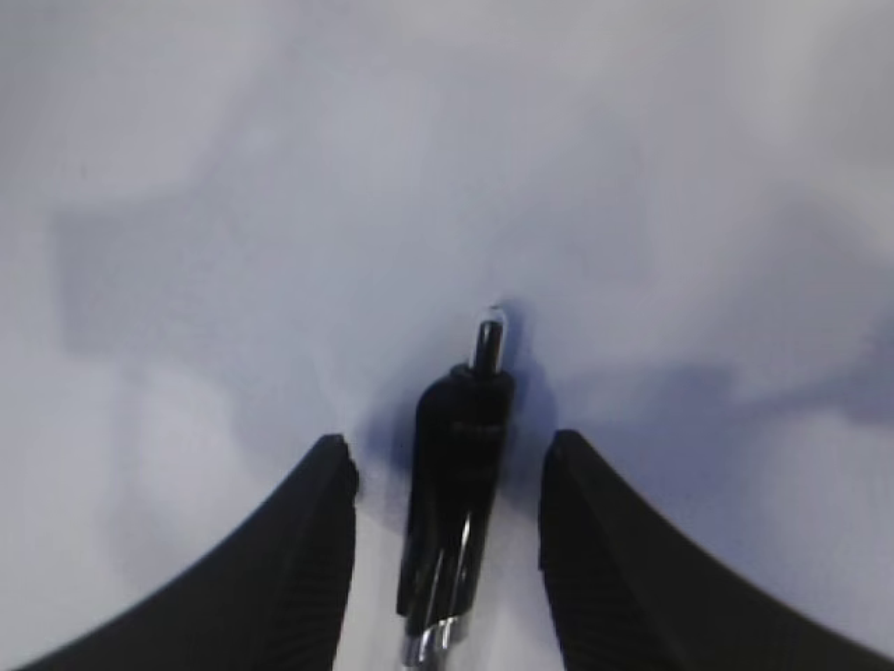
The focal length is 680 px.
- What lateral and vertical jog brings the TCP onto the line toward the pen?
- right 0.3cm / down 0.8cm
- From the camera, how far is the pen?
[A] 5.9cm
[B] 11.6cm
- B
